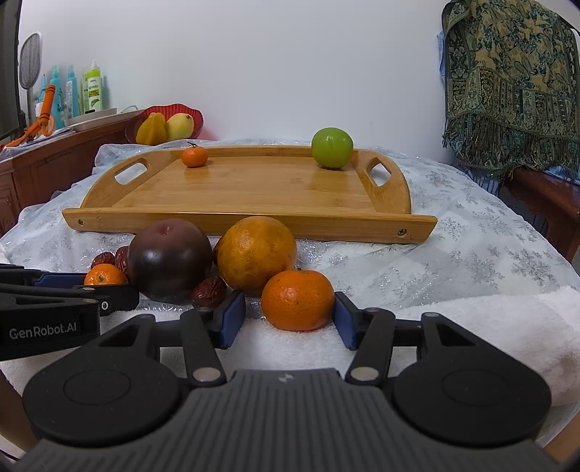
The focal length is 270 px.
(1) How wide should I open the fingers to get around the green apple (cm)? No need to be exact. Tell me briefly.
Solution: About 6 centimeters.
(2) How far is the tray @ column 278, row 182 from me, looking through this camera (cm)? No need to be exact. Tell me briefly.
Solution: About 33 centimeters.
